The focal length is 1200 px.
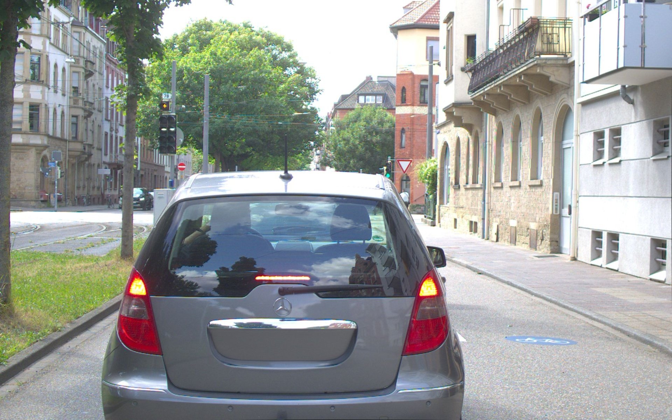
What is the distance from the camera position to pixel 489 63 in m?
40.6

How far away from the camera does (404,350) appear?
5.53 meters

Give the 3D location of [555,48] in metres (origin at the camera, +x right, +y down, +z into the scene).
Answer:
(5.09, -3.60, 27.53)

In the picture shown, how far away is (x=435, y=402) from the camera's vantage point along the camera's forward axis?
547 cm

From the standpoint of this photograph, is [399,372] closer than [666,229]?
Yes

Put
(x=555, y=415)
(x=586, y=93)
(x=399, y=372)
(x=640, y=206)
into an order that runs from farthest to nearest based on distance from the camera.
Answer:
(x=586, y=93)
(x=640, y=206)
(x=555, y=415)
(x=399, y=372)

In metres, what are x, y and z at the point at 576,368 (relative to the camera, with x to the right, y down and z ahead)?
(2.16, 1.44, 10.68)

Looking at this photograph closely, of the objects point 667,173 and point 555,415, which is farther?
point 667,173

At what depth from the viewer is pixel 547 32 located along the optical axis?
1089 inches

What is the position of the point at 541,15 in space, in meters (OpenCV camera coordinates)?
(5.63, -5.12, 32.49)

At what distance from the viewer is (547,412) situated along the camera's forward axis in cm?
837

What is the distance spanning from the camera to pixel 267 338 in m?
5.40

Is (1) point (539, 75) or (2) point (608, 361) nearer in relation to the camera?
(2) point (608, 361)

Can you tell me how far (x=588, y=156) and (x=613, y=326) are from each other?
1259 centimetres

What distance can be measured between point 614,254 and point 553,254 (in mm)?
5174

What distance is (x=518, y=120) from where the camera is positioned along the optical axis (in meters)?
36.0

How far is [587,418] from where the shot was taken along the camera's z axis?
8348mm

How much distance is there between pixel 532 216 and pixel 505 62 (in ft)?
14.3

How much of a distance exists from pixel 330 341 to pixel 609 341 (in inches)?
312

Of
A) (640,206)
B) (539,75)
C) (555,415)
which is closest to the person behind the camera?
(555,415)

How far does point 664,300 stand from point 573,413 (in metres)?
9.57

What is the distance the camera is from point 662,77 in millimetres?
20152

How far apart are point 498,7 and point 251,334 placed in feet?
118
